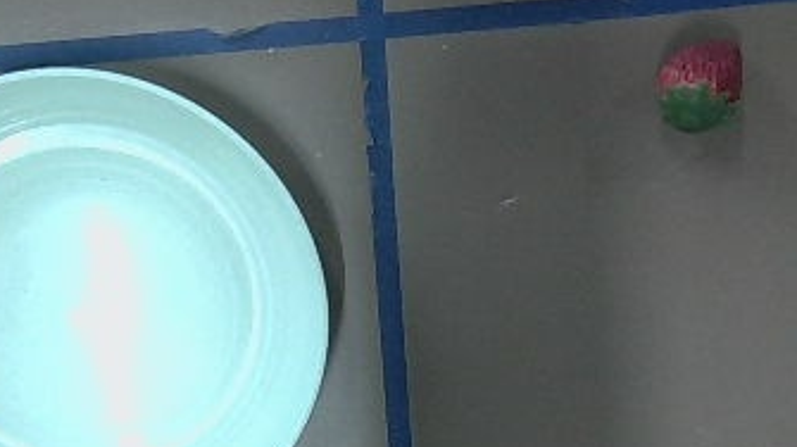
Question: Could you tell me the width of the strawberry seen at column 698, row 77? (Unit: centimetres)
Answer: 2.9

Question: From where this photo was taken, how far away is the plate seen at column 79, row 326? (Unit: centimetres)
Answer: 45.6

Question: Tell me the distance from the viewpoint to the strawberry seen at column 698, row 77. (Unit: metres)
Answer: 0.414

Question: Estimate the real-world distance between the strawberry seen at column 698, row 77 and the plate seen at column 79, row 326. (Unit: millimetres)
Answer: 261

